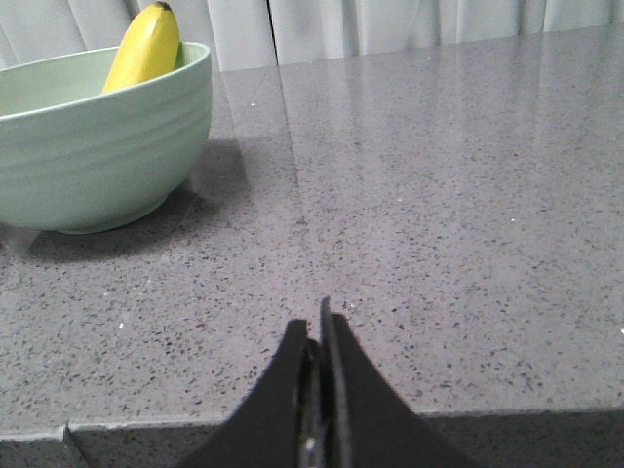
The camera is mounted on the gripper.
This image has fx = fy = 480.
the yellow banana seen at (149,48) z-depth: 35.4 centimetres.
